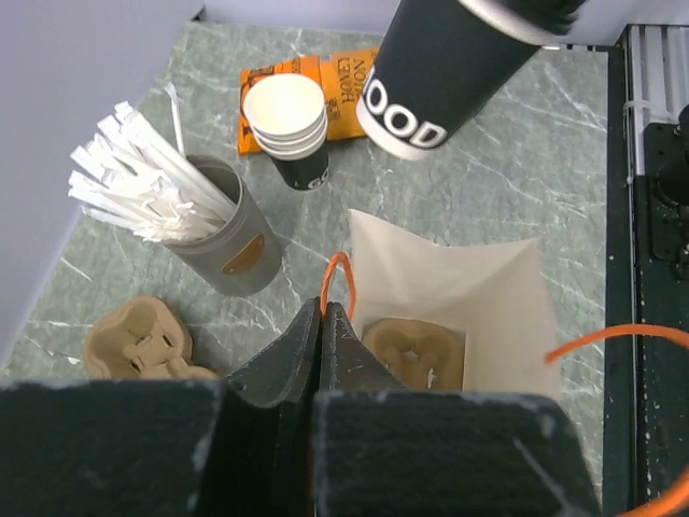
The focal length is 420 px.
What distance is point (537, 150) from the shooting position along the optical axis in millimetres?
568

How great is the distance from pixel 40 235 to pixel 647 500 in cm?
76.4

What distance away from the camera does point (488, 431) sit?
32mm

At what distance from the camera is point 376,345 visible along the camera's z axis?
0.43m

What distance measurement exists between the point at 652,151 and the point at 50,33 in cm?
77.3

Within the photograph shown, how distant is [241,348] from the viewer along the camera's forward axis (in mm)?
506

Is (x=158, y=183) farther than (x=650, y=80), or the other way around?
(x=650, y=80)

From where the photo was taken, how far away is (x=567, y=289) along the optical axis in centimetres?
49.0

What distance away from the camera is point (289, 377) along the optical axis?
82 millimetres

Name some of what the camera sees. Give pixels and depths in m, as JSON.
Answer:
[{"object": "takeout coffee", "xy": [447, 75], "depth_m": 0.216}, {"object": "cardboard cup carrier", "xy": [413, 350], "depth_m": 0.425}]

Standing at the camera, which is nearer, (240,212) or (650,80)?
(240,212)

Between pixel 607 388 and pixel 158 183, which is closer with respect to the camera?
pixel 158 183

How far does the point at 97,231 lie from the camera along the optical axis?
59.6cm

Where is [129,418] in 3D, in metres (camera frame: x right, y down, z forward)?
(-0.017, 0.012, 0.032)

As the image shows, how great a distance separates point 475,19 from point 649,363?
0.43m

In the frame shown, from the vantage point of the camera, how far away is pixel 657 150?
539 millimetres

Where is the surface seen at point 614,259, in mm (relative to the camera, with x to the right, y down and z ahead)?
(325, -3, 501)

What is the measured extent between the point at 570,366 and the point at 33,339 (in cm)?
65.5
